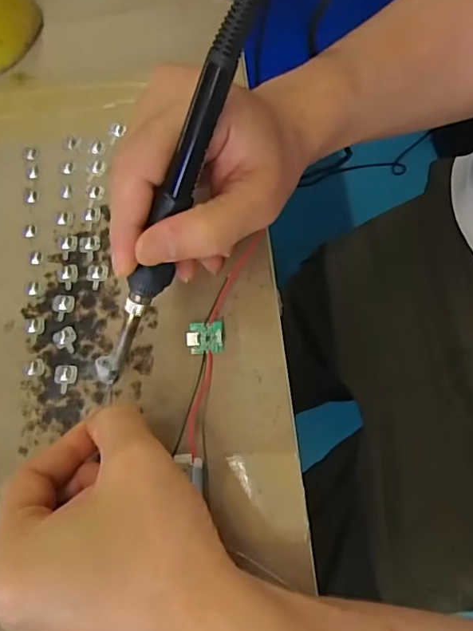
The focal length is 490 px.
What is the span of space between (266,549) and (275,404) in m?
0.074

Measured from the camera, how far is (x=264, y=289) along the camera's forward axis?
29.3 cm

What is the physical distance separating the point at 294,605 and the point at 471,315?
263mm

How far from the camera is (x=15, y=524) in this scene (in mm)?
205

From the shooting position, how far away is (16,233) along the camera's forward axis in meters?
0.325

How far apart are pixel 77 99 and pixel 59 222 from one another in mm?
90

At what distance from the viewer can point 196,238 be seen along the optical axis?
21.9cm

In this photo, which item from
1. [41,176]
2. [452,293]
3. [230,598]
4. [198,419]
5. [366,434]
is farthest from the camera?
[366,434]

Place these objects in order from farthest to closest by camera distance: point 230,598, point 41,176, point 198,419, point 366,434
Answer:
point 366,434
point 41,176
point 198,419
point 230,598

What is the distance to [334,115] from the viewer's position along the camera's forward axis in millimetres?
268

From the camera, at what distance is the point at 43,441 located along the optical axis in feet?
0.943

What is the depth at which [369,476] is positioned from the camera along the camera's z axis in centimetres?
42.6

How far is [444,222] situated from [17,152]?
339mm

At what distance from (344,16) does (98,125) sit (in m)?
0.933

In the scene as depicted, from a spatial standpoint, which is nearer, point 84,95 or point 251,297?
point 251,297

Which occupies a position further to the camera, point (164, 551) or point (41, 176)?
point (41, 176)

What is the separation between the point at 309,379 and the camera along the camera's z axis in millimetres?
597

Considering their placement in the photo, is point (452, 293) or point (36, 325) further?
point (452, 293)

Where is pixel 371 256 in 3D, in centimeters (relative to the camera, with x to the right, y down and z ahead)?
(13.4, -5.8, 47.5)

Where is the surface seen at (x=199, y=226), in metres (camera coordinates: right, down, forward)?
(-0.016, -0.039, 0.219)

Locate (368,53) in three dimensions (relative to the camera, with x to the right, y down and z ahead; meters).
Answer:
(0.077, -0.152, 0.277)

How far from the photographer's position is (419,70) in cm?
27.3

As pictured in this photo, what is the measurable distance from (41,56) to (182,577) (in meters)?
0.348
